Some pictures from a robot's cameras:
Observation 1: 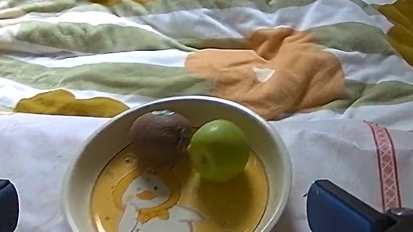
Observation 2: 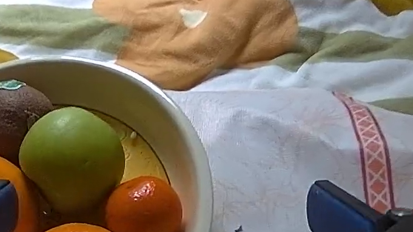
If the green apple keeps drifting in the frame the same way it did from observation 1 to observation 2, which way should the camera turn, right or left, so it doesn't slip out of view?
left
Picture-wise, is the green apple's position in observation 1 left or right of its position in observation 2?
right
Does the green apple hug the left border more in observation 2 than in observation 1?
yes
